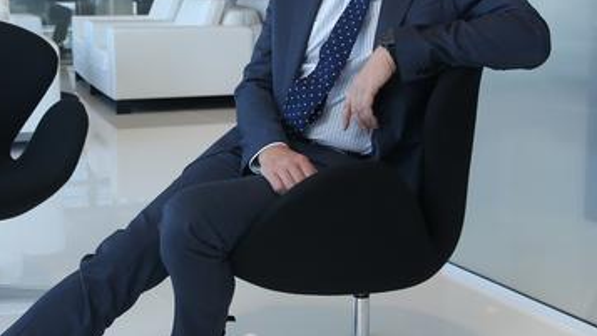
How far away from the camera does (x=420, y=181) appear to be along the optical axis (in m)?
2.05

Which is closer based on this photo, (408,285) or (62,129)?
(408,285)

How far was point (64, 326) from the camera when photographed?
204 centimetres

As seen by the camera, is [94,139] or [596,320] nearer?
[596,320]

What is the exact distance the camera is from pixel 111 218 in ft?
13.7

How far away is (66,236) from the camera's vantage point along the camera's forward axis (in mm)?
3886

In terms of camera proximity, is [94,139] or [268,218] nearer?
[268,218]

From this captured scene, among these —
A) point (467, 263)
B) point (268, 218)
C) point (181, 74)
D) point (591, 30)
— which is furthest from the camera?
point (181, 74)

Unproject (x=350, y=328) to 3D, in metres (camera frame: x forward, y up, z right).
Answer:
(2.84, -0.48, 0.16)

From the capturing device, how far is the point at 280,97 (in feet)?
7.41

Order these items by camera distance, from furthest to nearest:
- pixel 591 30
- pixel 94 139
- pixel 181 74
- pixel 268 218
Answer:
pixel 181 74
pixel 94 139
pixel 591 30
pixel 268 218

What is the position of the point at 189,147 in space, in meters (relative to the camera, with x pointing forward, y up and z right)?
(5.81, 0.12, -0.66)

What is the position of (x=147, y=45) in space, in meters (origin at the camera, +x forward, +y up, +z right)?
(7.25, 0.93, -1.15)

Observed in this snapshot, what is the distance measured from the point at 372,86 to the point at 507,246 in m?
1.41

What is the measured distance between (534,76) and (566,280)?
676 millimetres

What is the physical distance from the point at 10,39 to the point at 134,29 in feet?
13.6

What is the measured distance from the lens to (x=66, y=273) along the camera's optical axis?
11.2 feet

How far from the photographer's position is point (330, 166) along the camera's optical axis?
205cm

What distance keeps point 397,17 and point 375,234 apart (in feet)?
1.64

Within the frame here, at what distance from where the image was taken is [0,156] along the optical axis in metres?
3.28

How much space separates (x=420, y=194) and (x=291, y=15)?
1.79 ft

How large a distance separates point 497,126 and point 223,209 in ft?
5.06

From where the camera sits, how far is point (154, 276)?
2.12m
